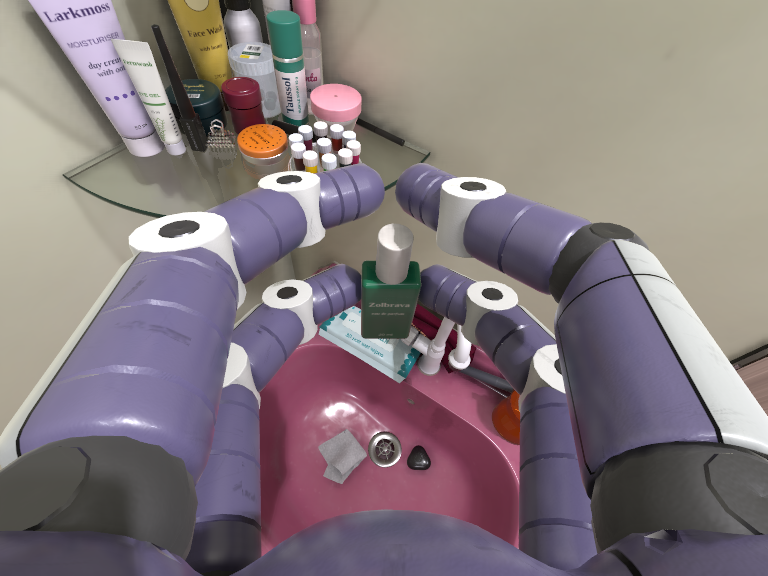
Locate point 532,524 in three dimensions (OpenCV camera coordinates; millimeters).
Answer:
(43, 68, 105)

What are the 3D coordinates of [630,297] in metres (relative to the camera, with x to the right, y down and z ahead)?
(0.056, 0.002, 0.082)

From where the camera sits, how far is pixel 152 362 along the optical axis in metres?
0.068

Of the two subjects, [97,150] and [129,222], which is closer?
[97,150]

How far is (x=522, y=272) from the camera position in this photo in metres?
0.126

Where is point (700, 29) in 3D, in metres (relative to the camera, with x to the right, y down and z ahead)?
(0.198, -0.161, 0.227)

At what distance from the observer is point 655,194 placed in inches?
11.99

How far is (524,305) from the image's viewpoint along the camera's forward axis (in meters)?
0.479

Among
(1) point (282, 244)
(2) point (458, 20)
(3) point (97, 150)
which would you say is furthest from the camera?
(3) point (97, 150)

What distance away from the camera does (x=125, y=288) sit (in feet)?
0.281

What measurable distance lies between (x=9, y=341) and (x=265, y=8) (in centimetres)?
41.6

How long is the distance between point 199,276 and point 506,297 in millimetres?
142

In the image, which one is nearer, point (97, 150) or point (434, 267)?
point (434, 267)

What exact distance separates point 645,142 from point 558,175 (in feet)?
0.226

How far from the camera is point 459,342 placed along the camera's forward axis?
0.423 meters

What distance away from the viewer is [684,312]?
3.08 inches

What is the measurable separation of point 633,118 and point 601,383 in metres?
0.294

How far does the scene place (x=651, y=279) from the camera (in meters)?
0.087

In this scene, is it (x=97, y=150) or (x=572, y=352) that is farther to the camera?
(x=97, y=150)

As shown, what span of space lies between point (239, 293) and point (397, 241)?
79 millimetres

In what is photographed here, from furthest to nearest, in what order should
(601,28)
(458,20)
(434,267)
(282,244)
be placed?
(458,20)
(601,28)
(434,267)
(282,244)

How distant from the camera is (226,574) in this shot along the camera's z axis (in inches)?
3.64

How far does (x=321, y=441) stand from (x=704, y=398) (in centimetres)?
70.2
